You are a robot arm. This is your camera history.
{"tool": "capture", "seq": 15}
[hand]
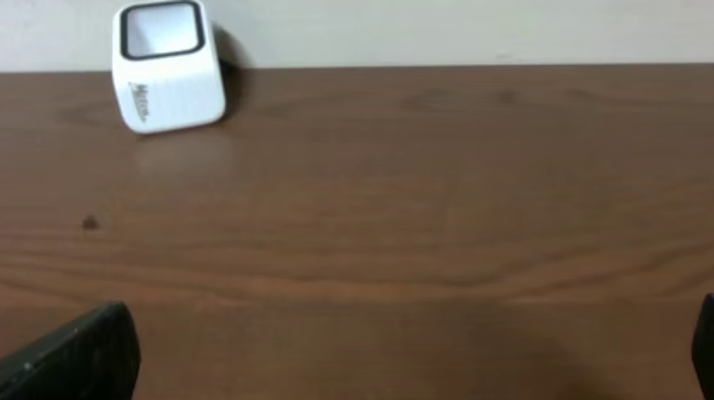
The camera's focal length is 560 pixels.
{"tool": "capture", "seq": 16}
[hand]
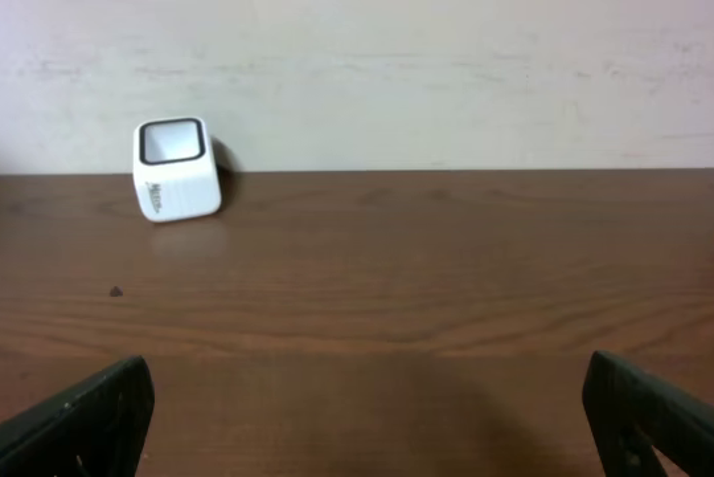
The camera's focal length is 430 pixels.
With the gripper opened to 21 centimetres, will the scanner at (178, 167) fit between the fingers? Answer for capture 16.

Yes

